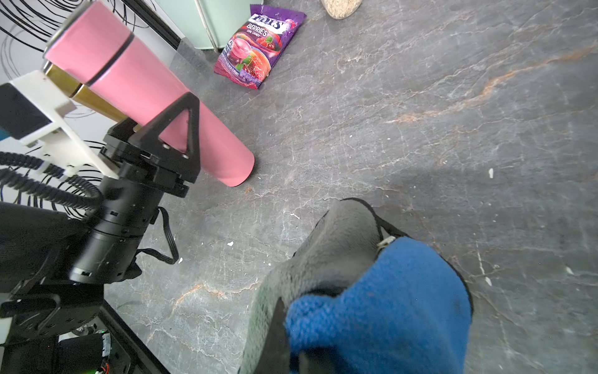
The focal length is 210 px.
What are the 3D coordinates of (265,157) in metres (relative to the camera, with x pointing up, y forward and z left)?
(0.044, 0.342, 0.045)

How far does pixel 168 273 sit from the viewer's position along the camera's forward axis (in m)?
0.374

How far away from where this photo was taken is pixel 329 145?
0.288 m

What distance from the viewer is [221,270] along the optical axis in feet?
1.039

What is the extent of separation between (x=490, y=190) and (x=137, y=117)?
34.4 centimetres

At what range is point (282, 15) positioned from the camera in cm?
40.2

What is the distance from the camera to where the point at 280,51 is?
0.391 meters

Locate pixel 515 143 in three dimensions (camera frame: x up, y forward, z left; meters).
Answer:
(0.037, 0.191, -0.205)

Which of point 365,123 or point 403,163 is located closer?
point 403,163

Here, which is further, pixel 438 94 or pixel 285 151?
pixel 285 151

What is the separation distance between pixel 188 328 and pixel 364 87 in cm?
41.5

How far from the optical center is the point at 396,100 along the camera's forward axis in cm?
26.0

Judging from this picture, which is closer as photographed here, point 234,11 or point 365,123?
point 365,123

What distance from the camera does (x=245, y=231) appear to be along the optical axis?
31.6 cm

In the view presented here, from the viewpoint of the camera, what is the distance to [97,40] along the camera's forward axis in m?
0.167

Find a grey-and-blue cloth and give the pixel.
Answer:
(372, 291)

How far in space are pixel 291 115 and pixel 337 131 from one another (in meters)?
0.091

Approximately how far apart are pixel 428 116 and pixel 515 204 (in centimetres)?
11.1
